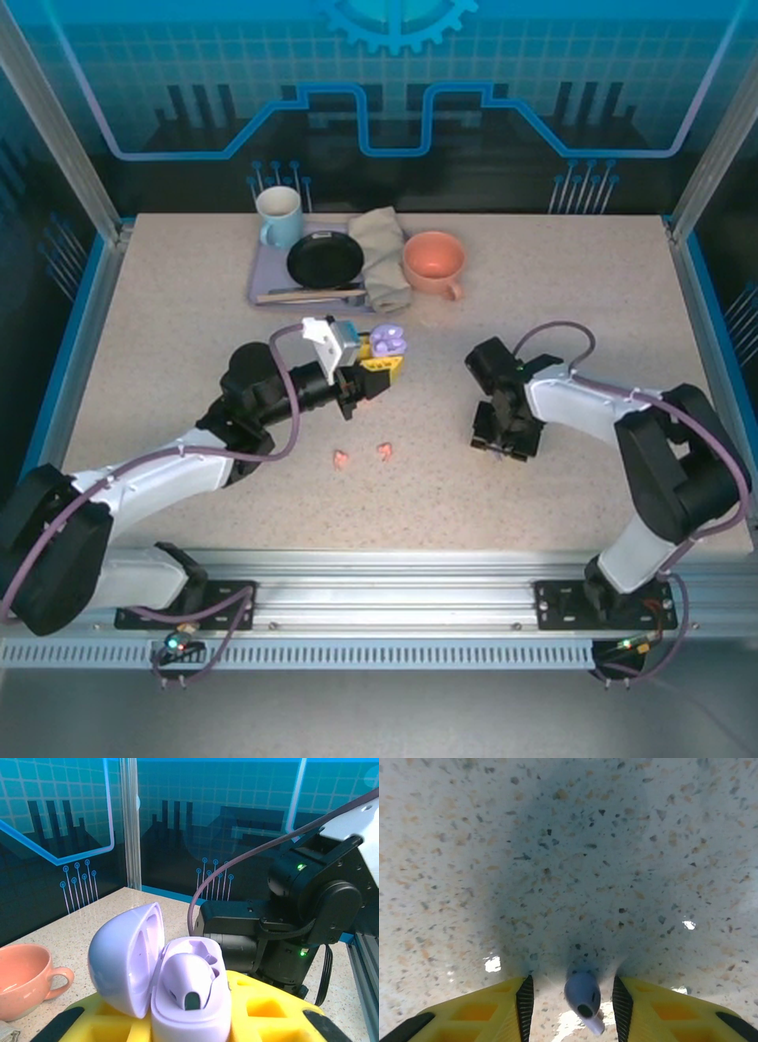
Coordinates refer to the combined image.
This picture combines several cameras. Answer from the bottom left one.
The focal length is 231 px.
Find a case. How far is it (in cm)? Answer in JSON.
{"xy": [189, 1012], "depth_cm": 5.2}
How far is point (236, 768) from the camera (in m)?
0.605
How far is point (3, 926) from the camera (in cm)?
50.8
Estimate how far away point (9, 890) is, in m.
0.504
